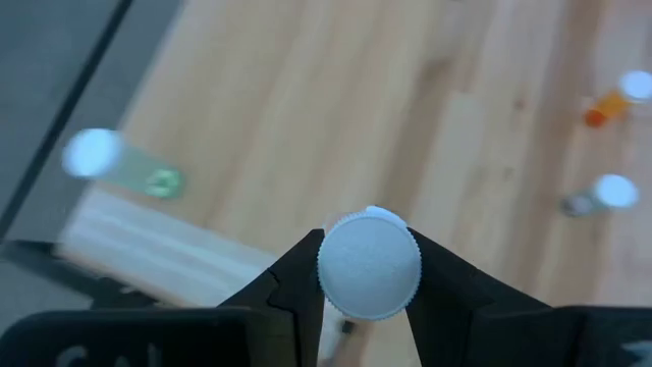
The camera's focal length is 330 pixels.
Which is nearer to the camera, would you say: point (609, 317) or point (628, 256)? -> Point (609, 317).
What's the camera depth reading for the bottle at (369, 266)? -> About 80 millimetres.
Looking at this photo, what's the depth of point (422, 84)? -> About 372 millimetres.
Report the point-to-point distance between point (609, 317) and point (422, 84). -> About 368 millimetres.
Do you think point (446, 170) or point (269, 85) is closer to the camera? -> Point (269, 85).
